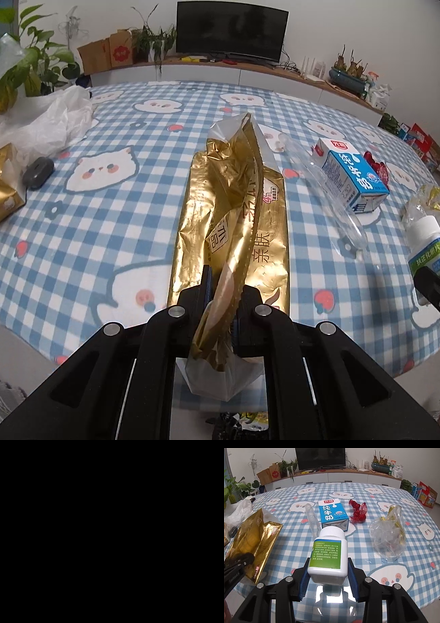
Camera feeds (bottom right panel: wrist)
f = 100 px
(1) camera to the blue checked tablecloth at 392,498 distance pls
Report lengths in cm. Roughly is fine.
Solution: 38
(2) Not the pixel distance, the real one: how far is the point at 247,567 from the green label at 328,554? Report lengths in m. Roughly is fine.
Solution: 0.17
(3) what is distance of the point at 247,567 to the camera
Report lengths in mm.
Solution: 135
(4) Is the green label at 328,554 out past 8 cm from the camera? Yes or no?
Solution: Yes
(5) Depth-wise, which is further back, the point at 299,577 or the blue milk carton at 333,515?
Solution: blue milk carton at 333,515
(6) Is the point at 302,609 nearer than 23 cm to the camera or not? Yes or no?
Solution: Yes
